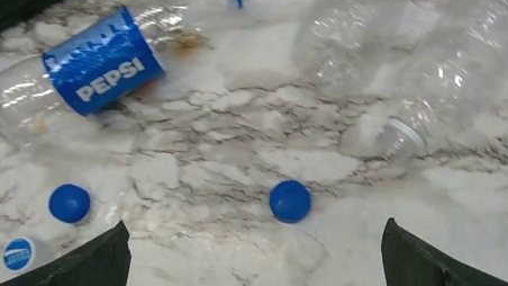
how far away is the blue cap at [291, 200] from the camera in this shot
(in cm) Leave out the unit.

31.5

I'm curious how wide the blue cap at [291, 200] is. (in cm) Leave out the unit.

3.1

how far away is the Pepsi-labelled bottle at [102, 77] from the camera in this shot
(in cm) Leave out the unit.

33.4

